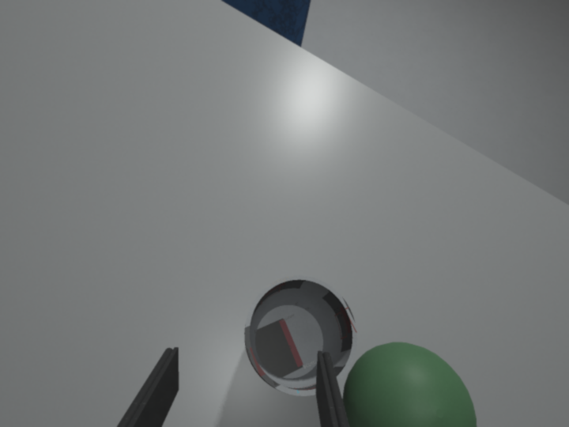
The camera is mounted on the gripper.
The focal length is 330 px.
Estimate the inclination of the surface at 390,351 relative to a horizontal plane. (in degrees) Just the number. 63
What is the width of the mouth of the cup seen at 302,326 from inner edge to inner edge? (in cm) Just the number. 5.6
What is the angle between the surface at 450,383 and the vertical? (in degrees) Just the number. 61
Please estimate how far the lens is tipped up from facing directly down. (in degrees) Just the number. 28
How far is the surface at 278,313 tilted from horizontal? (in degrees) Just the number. 0
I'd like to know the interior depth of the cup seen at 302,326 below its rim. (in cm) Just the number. 4.2
